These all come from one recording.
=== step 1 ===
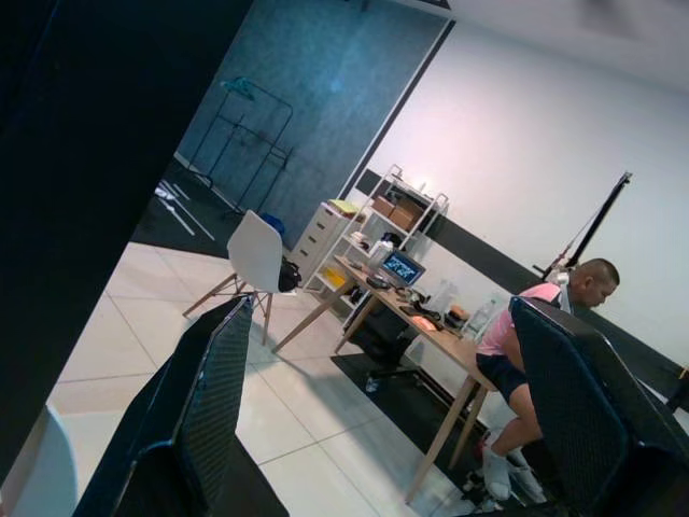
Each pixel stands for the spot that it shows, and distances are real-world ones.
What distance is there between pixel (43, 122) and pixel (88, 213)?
4.8 inches
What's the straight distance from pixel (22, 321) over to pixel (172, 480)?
22.1 inches
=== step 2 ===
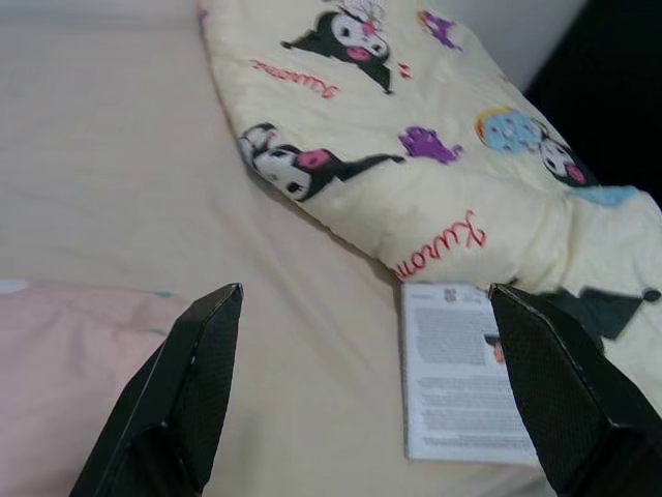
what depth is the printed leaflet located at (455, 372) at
19.8 inches
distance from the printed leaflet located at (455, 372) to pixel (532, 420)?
17.3 inches
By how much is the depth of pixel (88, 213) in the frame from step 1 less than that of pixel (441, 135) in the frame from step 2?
9.9 inches
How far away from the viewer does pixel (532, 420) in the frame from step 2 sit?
3.6 inches
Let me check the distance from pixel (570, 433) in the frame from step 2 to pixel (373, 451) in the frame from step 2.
16.6 inches
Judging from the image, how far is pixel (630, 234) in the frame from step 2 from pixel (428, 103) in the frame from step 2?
16.0 inches
